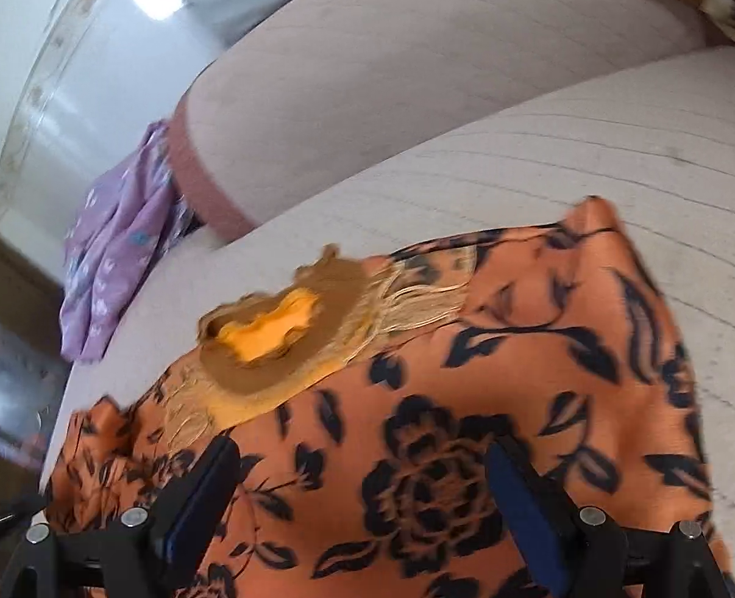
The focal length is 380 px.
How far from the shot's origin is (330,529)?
0.15 meters

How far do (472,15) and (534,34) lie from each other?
5.6 centimetres

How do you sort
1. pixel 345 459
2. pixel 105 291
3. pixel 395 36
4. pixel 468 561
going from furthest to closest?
pixel 105 291 → pixel 395 36 → pixel 345 459 → pixel 468 561

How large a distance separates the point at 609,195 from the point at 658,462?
0.17m

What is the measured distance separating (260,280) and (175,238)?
9.41 inches

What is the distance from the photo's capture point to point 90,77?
0.50 metres

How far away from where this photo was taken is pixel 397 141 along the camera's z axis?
0.34 metres

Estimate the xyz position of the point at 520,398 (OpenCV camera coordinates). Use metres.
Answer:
(0.063, 0.040, 0.142)

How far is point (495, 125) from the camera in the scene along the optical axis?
30.8 cm

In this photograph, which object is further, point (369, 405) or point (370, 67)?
point (370, 67)

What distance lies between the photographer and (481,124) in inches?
12.35

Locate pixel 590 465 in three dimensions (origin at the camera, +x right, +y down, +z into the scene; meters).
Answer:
(0.082, 0.058, 0.110)

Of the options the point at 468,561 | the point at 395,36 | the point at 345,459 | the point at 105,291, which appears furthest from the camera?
the point at 105,291

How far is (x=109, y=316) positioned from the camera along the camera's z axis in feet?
1.64

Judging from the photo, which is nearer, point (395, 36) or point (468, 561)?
point (468, 561)

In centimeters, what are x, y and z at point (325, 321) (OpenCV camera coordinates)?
(-2.8, 1.5, 24.8)

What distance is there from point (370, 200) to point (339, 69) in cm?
13.7

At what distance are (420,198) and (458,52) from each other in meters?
0.14

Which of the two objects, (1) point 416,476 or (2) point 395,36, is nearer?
(1) point 416,476

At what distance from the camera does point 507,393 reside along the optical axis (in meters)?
0.15

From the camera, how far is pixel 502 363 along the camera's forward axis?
0.513ft

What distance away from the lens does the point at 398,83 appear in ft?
1.01

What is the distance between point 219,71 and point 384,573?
19.48 inches
